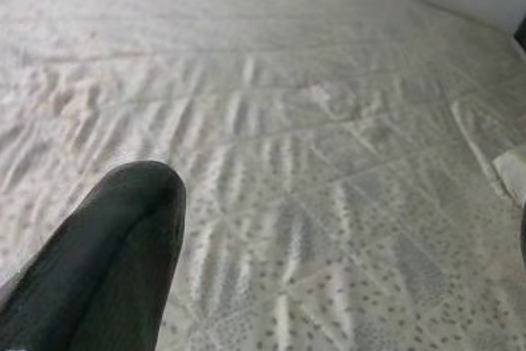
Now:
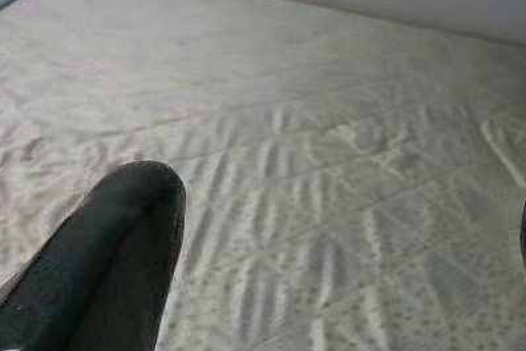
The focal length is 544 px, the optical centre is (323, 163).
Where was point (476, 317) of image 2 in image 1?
[440, 307]
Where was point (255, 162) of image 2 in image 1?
[223, 115]
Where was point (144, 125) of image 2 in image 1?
[100, 55]
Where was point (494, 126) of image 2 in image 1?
[464, 109]
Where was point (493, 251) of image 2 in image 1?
[459, 240]
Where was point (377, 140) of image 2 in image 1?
[351, 107]
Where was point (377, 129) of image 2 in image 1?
[351, 95]
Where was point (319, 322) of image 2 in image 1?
[283, 299]
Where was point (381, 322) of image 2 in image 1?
[347, 305]
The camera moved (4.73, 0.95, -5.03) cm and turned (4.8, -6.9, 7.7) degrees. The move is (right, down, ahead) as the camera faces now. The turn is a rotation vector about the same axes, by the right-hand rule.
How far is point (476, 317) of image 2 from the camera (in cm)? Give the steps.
In image 1: (440, 307)
Lens distortion: small
Without the rotation = (440, 307) rotated by (-4.8, 6.9, -7.7) degrees = (537, 340)
Parallax in x = 537 - 476 = 61 px
Pixels from centre = 537 - 323 = 214 px
Depth = (focal length * move right - pixels from centre * move ahead) / parallax = (544 * 4.73 - 214 * (-5.03)) / 61 = (2573.12 - (-1076.42)) / 61 = 3649.54 / 61 = 59.8 cm
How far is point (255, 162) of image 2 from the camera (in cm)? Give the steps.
In image 1: (223, 115)
Lens distortion: small
Without the rotation = (223, 115) rotated by (-4.8, 6.9, -7.7) degrees = (287, 170)
Parallax in x = 287 - 255 = 32 px
Pixels from centre = 287 - 323 = -36 px
Depth = (focal length * move right - pixels from centre * move ahead) / parallax = (544 * 4.73 - (-36) * (-5.03)) / 32 = (2573.12 - 181.08) / 32 = 2392.04 / 32 = 74.8 cm
